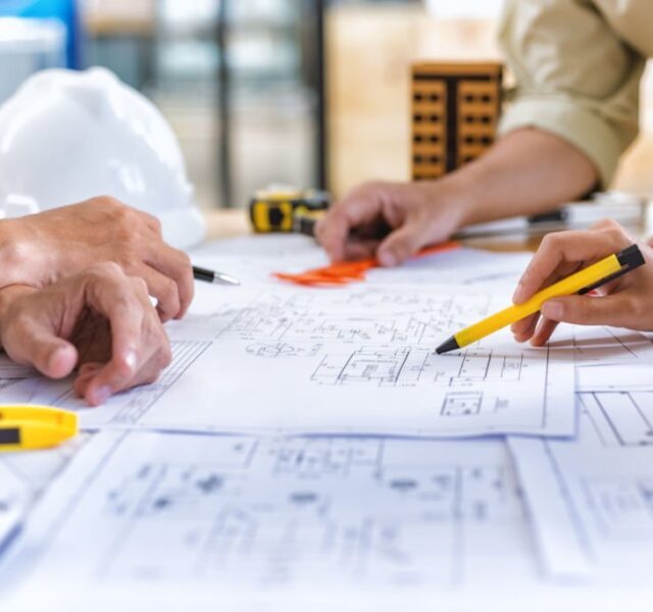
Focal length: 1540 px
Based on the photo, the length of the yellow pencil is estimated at 15 cm.
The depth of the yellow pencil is 103 cm.
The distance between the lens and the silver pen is 120 cm.
